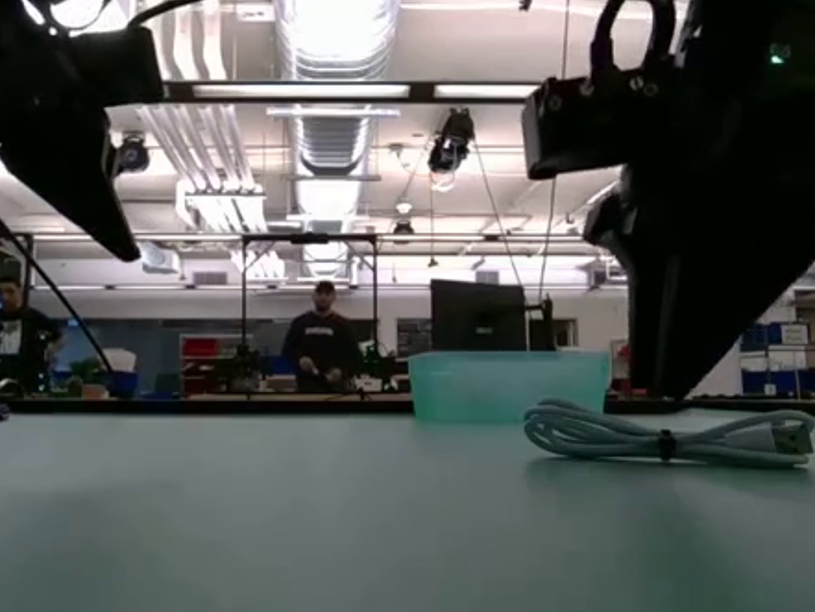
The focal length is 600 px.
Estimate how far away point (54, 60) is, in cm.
29.2
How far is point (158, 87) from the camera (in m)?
0.409
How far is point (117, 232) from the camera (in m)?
0.375
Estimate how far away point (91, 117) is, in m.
0.401
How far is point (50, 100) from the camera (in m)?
0.295
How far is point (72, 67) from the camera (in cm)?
29.4
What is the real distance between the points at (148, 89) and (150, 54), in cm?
2.9
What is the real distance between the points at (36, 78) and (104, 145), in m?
0.069
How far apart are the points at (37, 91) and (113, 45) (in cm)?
9.3
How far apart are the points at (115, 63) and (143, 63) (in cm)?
1.6
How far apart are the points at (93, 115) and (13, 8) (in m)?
0.072
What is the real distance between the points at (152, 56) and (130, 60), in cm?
1.4
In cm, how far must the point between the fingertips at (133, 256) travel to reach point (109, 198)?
4.0
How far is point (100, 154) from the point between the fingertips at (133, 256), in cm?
6.6
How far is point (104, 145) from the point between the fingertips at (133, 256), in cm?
7.0
